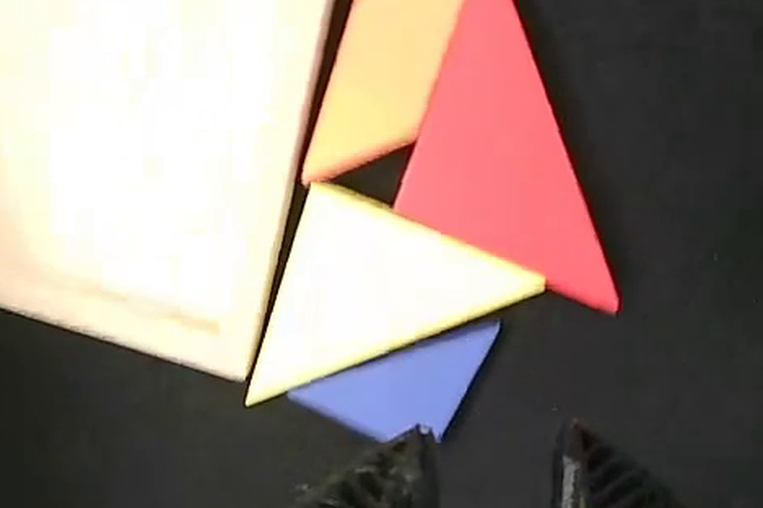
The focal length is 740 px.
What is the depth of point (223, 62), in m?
0.194
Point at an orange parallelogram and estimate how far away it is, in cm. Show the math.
Position in the image: (389, 72)
Endpoints: (335, 58), (429, 93)
Size in the image = sqrt((429 - 335)^2 + (93 - 58)^2) = 100 px
Actual size: about 2.6 cm
Depth = focal length * actual size / size in the image = 740 * 2.6 / 100 = 19.2 cm
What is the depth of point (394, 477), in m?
0.117
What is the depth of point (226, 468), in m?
0.236
